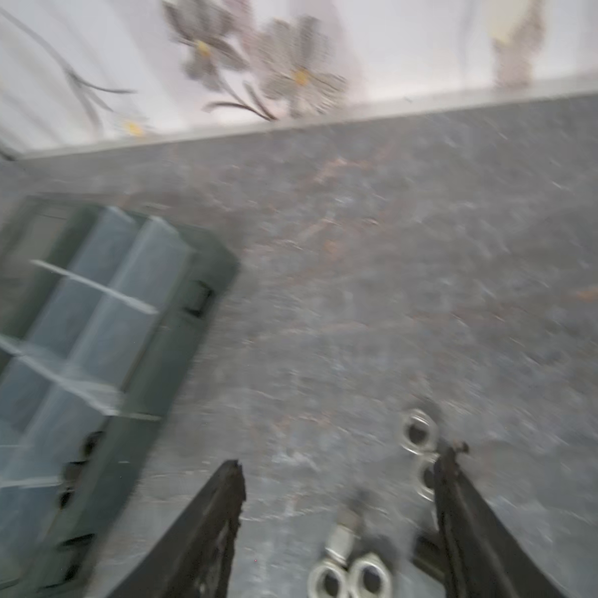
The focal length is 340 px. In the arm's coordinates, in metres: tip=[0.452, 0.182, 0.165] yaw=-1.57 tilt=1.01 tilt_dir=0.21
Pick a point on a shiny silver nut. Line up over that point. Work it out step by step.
Shiny silver nut: at (369, 576)
Where the gripper would land: (405, 489)
Error right in the image ~ -0.027 m
Error up in the image ~ -0.044 m
Image right, in the arm's axes = (cos(yaw), sin(yaw)) = (cos(-1.57), sin(-1.57)) = (0.001, -1.000)
Image up, in the arm's axes = (-sin(yaw), cos(yaw)) = (1.000, 0.001)
Move = error right * image right + error up * image up = -0.027 * (0.001, -1.000) + (-0.044) * (1.000, 0.001) = (-0.044, 0.027) m
Goal = tip + move = (0.452, 0.182) + (-0.044, 0.027) = (0.408, 0.209) m
Distance to move = sqrt((-0.044)**2 + 0.027**2) = 0.052 m
Lined up to begin with (within 0.02 m)? 0.052 >= 0.02, so no
